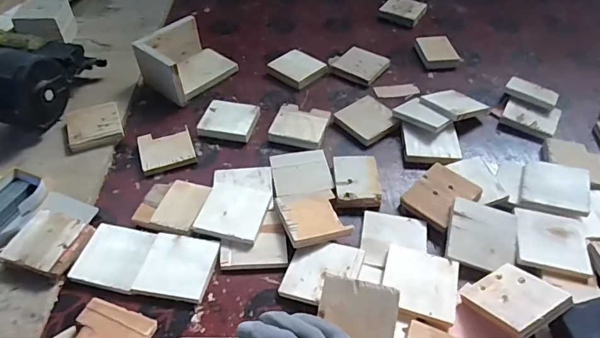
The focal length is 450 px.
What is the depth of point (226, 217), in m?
0.65
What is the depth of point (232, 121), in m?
0.79
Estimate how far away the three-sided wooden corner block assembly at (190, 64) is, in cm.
88.0
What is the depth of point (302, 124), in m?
0.78
